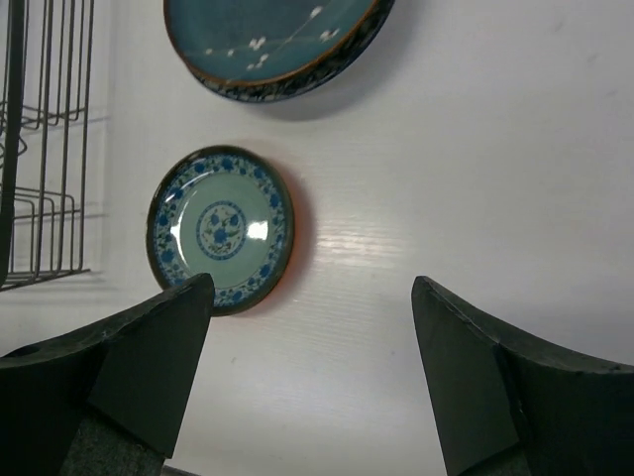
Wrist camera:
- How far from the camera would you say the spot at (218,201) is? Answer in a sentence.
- The range from the camera to the spot at (218,201) is 14.0 in.
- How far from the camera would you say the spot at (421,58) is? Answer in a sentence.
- The range from the camera to the spot at (421,58) is 12.8 in.
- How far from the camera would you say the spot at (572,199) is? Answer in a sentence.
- The range from the camera to the spot at (572,199) is 11.0 in.
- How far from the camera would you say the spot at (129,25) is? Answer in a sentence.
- The range from the camera to the spot at (129,25) is 17.0 in.
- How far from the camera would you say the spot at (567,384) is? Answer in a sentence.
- The range from the camera to the spot at (567,384) is 2.1 in.
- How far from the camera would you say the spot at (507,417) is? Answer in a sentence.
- The range from the camera to the spot at (507,417) is 2.8 in.
